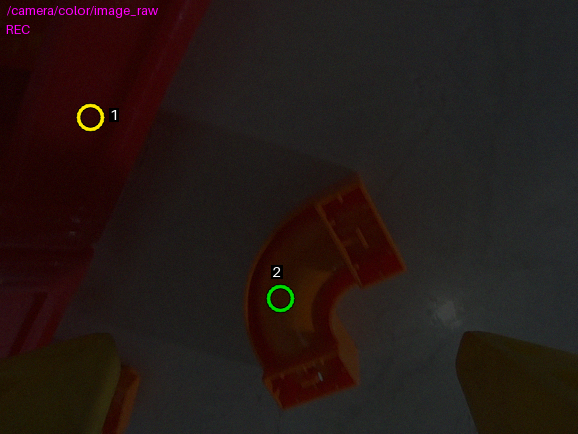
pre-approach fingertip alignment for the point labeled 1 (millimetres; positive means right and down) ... (-45, -57)
